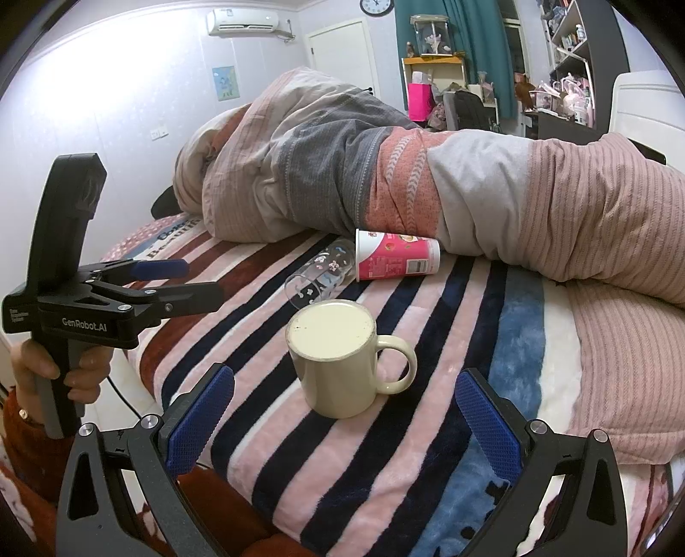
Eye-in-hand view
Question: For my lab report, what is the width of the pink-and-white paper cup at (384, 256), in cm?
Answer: 6.1 cm

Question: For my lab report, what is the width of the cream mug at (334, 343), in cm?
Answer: 9.3 cm

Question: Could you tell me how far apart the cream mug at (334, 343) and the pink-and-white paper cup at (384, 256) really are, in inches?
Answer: 7.6 in

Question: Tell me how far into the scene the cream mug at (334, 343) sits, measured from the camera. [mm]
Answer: 212 mm

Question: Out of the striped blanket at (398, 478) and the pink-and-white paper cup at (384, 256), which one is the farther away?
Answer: the pink-and-white paper cup

